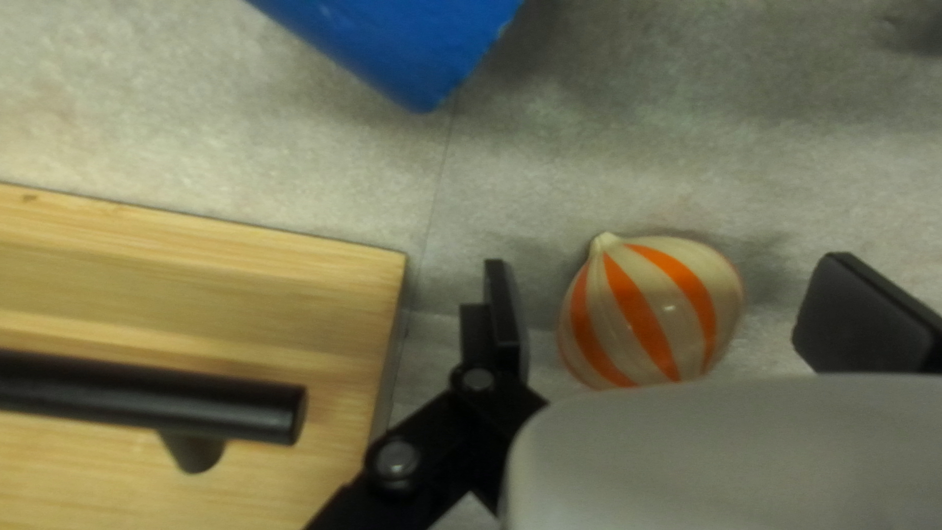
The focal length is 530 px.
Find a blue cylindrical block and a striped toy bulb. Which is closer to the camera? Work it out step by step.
Blue cylindrical block: pixel (410, 43), depth ≈ 9.0 cm
Striped toy bulb: pixel (652, 304), depth ≈ 14.6 cm
Compare the depths: 9.0 < 14.6
Closer: blue cylindrical block
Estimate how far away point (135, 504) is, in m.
0.12
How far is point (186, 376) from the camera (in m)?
0.11
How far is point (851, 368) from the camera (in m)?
0.13
